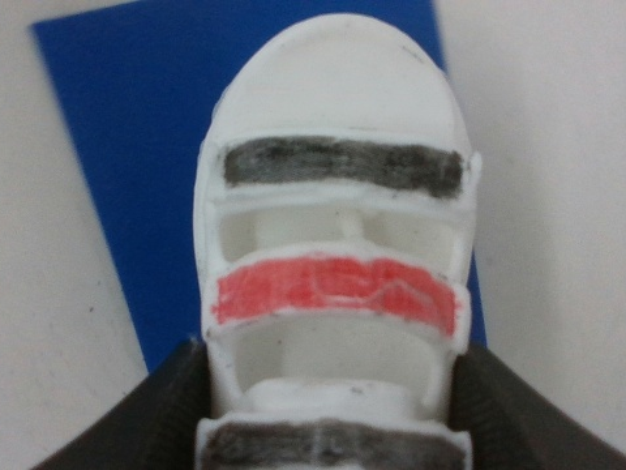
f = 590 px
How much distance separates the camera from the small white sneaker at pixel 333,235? 9.5 centimeters
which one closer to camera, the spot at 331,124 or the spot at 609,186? The spot at 331,124
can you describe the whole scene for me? a white shoe-like object with dark and red stripes fills the middle of the view, with dark gripper fingers on both sides of it near the bottom. behind it there's a flat blue piece lying on a pale surface. the picture is a bit blurry in places.
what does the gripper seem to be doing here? gripping or picking up an item
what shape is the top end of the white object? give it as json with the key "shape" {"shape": "rounded"}
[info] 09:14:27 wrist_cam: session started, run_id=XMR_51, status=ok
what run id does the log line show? the run id is XMR_51.
